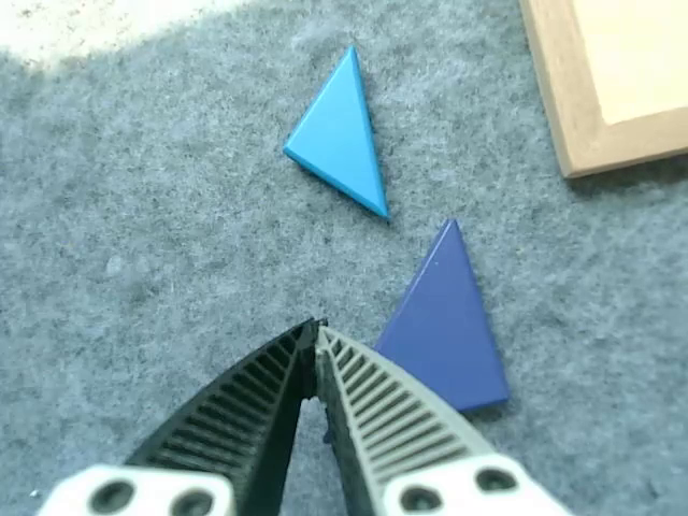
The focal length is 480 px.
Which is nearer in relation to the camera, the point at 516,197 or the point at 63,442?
the point at 516,197

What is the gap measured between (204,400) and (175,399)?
5.6 centimetres

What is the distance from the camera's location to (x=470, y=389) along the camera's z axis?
117 mm

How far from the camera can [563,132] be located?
119 millimetres

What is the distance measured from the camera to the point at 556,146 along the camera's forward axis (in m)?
0.12

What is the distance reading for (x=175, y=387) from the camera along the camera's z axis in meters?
0.14

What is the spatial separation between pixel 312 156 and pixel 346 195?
0.01 metres

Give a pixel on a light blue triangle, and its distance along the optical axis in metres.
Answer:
(339, 141), 0.128 metres

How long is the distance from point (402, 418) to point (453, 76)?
0.09 metres

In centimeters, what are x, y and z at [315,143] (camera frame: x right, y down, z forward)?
(-0.8, -3.0, 12.9)

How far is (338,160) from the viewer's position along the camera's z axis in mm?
128

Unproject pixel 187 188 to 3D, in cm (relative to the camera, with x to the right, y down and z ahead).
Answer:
(-4.7, -2.0, 14.6)

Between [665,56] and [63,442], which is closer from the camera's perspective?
[665,56]

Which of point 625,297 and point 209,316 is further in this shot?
point 209,316

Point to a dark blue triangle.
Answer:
(446, 324)

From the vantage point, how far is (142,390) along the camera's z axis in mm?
145

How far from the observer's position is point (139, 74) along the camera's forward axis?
152 millimetres

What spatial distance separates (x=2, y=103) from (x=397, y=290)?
14.5 centimetres

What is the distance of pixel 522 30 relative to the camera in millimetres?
130
